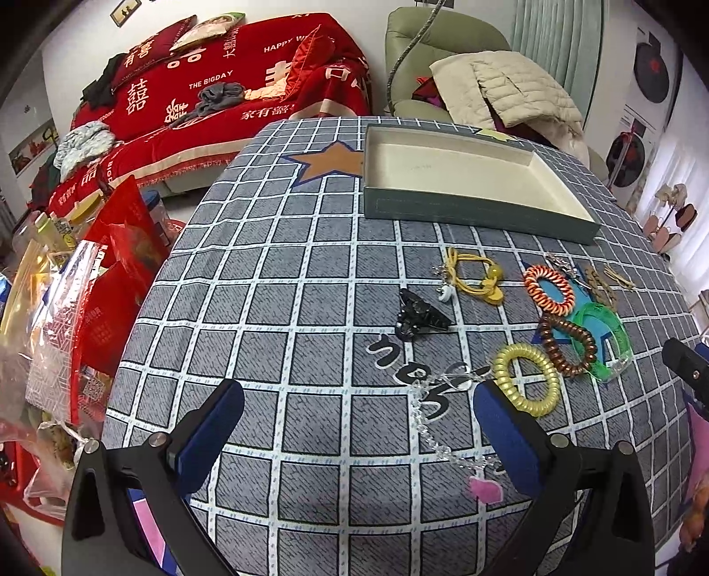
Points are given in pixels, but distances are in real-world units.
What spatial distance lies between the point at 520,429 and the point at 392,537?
10.0cm

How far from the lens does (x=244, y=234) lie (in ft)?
0.809

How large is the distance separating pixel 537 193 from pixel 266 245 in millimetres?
366

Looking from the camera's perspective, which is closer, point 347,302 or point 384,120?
point 347,302

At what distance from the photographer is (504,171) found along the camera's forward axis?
0.339 metres

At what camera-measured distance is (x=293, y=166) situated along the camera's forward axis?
0.331m

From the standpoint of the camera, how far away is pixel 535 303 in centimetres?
19.7

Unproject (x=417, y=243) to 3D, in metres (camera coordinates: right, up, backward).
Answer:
(0.053, 0.053, -0.235)

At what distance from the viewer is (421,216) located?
25.0 cm

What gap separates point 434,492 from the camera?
12.1 centimetres

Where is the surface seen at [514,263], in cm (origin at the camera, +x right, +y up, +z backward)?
(14.6, 3.7, -22.3)

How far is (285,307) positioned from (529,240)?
25.2 cm

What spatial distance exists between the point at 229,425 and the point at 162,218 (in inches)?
22.73

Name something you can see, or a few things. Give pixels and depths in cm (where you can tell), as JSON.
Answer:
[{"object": "yellow coil", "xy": [525, 379], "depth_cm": 15.9}, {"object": "clear bead chain", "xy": [437, 428]}, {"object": "black clip", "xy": [419, 315], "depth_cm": 17.3}]

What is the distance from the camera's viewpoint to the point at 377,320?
0.190 m

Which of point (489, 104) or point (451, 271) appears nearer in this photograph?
point (451, 271)

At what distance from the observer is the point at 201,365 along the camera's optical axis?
16.6 cm

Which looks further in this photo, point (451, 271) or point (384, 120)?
point (384, 120)
